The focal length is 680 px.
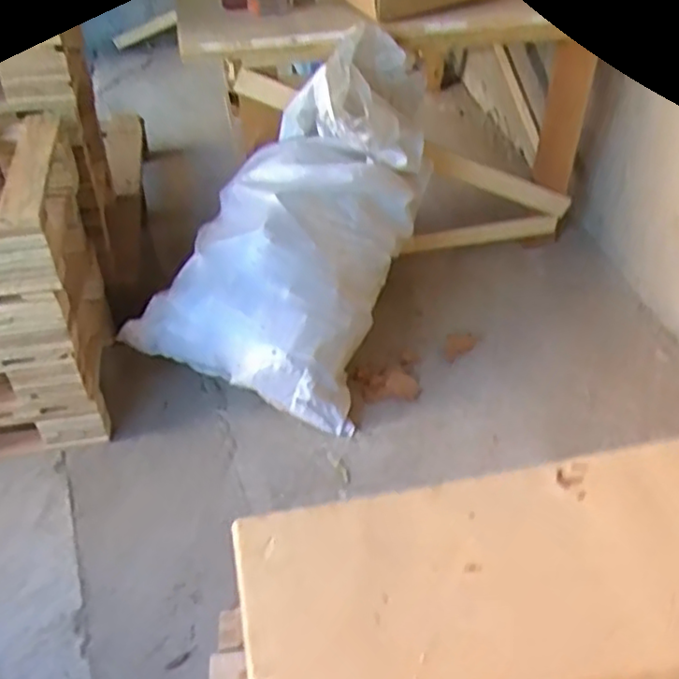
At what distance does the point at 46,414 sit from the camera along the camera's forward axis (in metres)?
1.37

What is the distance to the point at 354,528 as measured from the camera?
52.3cm

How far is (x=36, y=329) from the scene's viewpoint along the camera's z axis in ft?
4.02

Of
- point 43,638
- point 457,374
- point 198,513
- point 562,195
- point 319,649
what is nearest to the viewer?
point 319,649

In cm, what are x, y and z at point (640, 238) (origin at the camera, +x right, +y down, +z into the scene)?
(74.2, -25.1, 169.1)

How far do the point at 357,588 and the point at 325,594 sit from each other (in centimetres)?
2.3

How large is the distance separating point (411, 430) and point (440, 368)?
0.21m

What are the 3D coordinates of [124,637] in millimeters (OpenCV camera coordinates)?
(-347, 481, 1107)

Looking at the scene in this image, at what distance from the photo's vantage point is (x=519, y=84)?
2.11 metres

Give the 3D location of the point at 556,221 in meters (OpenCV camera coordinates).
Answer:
(0.596, -0.324, 1.876)

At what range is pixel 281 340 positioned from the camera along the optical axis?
134.9 centimetres

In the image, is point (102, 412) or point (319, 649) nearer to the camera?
point (319, 649)

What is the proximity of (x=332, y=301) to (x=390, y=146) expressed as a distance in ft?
1.32

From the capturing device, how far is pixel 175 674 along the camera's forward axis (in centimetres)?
103.3

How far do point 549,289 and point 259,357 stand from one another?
88.6 cm

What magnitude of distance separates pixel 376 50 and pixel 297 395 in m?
0.72

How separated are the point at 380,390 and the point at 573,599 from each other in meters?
1.02

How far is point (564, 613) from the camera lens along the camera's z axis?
1.553ft

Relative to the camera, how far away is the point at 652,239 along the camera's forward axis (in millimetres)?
1646

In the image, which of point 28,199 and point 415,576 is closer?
point 415,576

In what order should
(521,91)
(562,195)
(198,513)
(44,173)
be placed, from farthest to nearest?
(521,91), (562,195), (44,173), (198,513)

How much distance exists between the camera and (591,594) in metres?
0.49

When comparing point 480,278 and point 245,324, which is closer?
point 245,324
